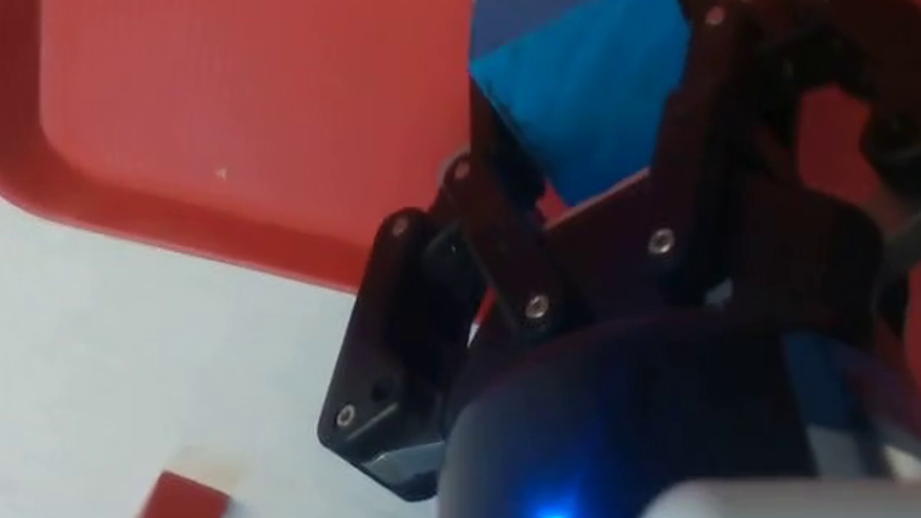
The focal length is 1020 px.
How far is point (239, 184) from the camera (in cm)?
32.2
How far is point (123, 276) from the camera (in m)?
0.35
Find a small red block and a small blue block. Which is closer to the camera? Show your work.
Small red block: pixel (182, 513), depth ~ 40.7 cm
Small blue block: pixel (578, 42), depth ~ 22.2 cm
Comparison: 22.2 < 40.7
Closer: small blue block
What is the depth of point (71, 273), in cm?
35.2
